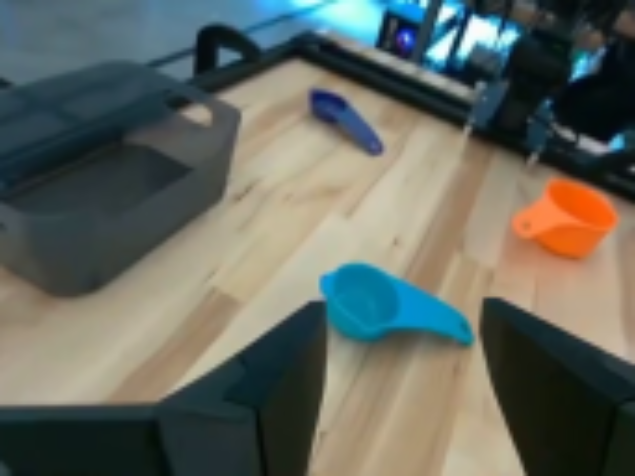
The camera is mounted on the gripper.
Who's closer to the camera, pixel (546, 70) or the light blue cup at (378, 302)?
The light blue cup at (378, 302).
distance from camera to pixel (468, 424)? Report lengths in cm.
29.3 cm.
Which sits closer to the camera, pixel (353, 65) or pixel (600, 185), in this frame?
Pixel (600, 185).
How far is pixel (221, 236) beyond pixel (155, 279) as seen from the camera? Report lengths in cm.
5.3 cm.
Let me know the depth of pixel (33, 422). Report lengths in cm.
3.8 cm.
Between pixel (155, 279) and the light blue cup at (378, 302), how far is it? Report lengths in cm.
17.4 cm.
